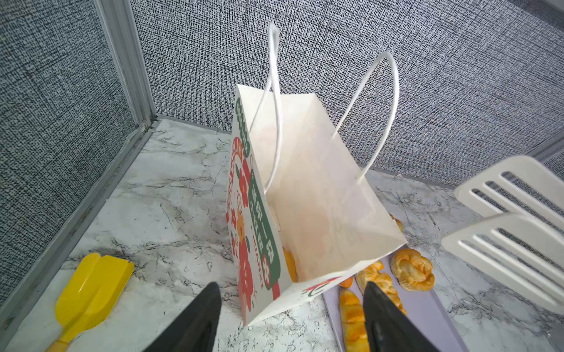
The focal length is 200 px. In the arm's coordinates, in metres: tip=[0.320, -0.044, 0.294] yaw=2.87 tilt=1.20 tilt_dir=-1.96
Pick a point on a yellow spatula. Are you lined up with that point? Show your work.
Yellow spatula: at (87, 299)
Spot straight below the gripper: (234, 342)
Gap right in the picture ≈ -0.210 m
Gap up in the picture ≈ 0.043 m
Picture right, in the arm's axes = (cos(yaw), sin(yaw)) = (cos(2.87), sin(2.87)) = (-0.963, 0.268)
Picture up, in the arm's axes = (-sin(yaw), cos(yaw)) = (-0.268, -0.963)
Move = gap right * picture right + gap up * picture up = -0.210 * (-0.963, 0.268) + 0.043 * (-0.268, -0.963) = (0.191, -0.098) m
New position = tip + move = (0.320, -0.044) + (0.191, -0.098) = (0.511, -0.142) m
Length of the move = sqrt(0.191^2 + (-0.098)^2) = 0.215 m
Lined up (within 0.02 m)? 0.215 >= 0.02, so no
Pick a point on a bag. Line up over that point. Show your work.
Bag: at (343, 219)
Spot straight below the gripper: (234, 342)
Gap right in the picture ≈ 0.093 m
Gap up in the picture ≈ 0.098 m
Picture right, in the arm's axes = (cos(yaw), sin(yaw)) = (cos(2.87), sin(2.87)) = (-0.963, 0.268)
Picture up, in the arm's axes = (-sin(yaw), cos(yaw)) = (-0.268, -0.963)
Move = gap right * picture right + gap up * picture up = 0.093 * (-0.963, 0.268) + 0.098 * (-0.268, -0.963) = (-0.116, -0.069) m
New position = tip + move = (0.320, -0.044) + (-0.116, -0.069) = (0.204, -0.113) m
Length of the move = sqrt((-0.116)^2 + (-0.069)^2) = 0.135 m
Lined up to begin with (within 0.02 m)? 0.135 >= 0.02, so no
